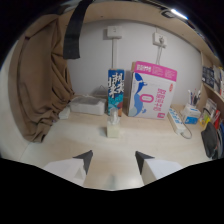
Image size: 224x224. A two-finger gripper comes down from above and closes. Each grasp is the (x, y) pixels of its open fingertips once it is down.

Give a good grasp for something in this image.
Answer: [[103, 116], [124, 116]]

